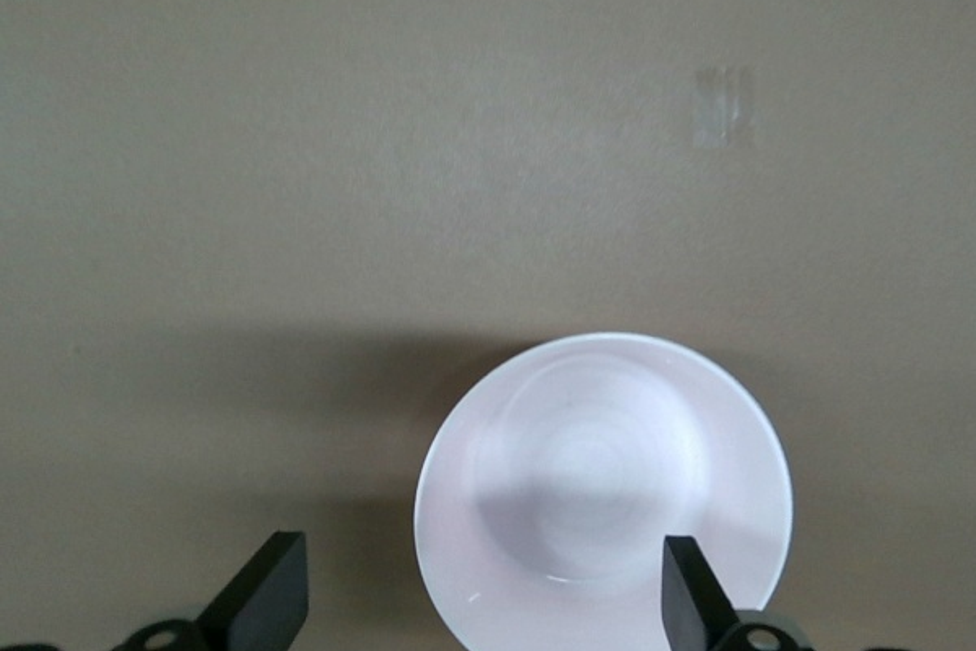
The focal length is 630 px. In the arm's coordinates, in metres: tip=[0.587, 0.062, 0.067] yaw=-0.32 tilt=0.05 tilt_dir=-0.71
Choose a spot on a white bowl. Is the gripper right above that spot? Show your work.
White bowl: at (597, 446)
Going straight down, the gripper lands at: (489, 457)
Error right in the picture ~ 0.041 m
Error up in the picture ~ 0.002 m
Picture right, in the arm's axes = (cos(yaw), sin(yaw)) = (cos(-0.32), sin(-0.32)) = (0.949, -0.315)
Picture up, in the arm's axes = (-sin(yaw), cos(yaw)) = (0.315, 0.949)
Move = error right * picture right + error up * picture up = 0.041 * (0.949, -0.315) + 0.002 * (0.315, 0.949) = (0.040, -0.011) m
New position = tip + move = (0.587, 0.062) + (0.040, -0.011) = (0.627, 0.051) m
Length of the move = sqrt(0.040**2 + (-0.011)**2) = 0.041 m
Lined up (within 0.02 m)? 0.041 >= 0.02, so no
